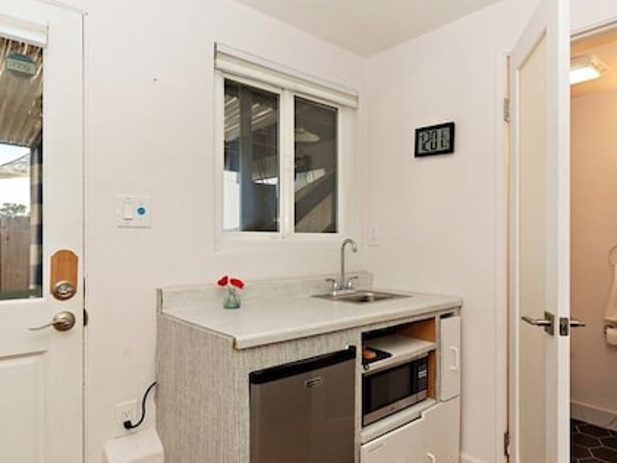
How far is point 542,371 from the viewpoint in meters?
1.52

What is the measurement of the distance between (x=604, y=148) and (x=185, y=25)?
283 centimetres

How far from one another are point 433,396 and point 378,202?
1.18 meters

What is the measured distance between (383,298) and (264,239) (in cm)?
73

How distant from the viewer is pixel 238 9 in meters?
2.17

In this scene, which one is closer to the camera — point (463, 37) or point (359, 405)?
point (359, 405)

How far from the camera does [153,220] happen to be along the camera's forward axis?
6.20 ft

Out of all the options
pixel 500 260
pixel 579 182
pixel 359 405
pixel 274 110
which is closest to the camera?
pixel 359 405

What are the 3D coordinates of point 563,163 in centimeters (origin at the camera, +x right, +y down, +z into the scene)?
(86, -23, 132)

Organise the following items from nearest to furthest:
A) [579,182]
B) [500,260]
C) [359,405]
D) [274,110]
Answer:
[359,405]
[500,260]
[274,110]
[579,182]

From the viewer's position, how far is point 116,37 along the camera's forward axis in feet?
5.96

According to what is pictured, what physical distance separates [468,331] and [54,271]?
1865 millimetres

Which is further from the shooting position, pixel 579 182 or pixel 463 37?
pixel 579 182

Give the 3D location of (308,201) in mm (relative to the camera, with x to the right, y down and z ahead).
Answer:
(13, -185, 2605)

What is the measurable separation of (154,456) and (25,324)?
2.28ft

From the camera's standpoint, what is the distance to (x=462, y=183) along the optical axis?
216cm

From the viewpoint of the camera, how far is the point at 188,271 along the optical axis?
1.99 m

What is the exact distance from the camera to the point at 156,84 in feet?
6.26

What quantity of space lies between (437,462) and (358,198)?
1.55m

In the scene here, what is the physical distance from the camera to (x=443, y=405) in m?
1.98

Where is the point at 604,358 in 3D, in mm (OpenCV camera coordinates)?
(2073, 887, 2731)

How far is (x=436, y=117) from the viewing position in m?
2.30
